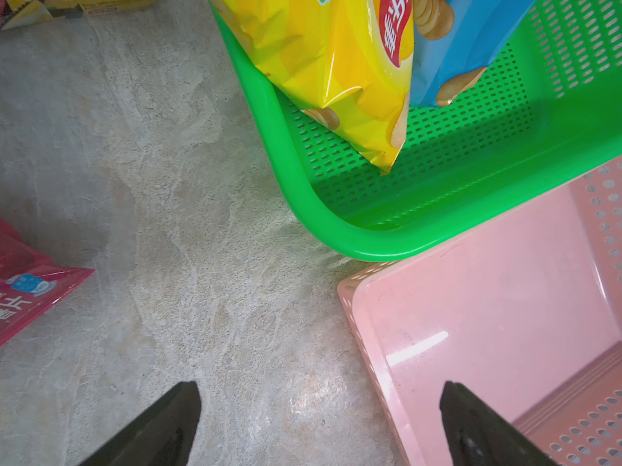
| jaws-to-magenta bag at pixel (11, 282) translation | 17.4cm left, 0.2cm up, 5.9cm forward |
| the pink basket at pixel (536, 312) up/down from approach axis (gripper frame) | 11.0cm down |
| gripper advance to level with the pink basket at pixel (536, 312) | 16.3cm |
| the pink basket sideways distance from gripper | 23.7cm right |
